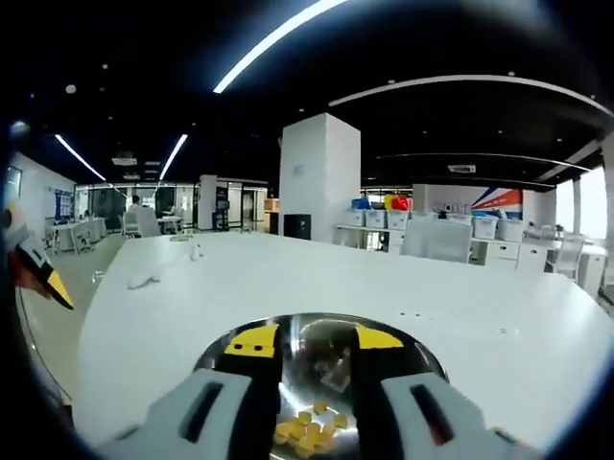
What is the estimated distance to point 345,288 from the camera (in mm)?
537

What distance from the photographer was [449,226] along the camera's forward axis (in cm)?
105.3

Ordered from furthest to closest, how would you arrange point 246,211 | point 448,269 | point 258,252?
point 246,211 → point 258,252 → point 448,269

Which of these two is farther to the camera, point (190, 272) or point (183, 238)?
point (183, 238)

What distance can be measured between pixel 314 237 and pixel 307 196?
63.3 centimetres

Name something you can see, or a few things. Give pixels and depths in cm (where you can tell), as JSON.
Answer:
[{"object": "white pillar", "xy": [319, 177], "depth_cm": 293.1}, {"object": "stainless steel bowl", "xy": [422, 356]}]

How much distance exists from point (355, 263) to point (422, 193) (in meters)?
8.514

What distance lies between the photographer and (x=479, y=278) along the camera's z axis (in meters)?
0.547

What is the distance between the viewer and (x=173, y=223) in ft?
14.816

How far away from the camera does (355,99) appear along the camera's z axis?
2582 mm

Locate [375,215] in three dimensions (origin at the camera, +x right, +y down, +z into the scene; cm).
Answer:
(73.8, -19.8, 244.8)

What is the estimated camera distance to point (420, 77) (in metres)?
1.776

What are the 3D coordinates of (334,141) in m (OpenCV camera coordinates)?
(0.284, -1.424, 2.984)

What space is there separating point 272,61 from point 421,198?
315.24 inches

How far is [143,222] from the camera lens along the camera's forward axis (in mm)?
1528

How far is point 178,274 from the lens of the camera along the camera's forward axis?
1.762 ft

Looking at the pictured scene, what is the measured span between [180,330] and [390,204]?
239.1 cm

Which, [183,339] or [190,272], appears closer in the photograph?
[183,339]
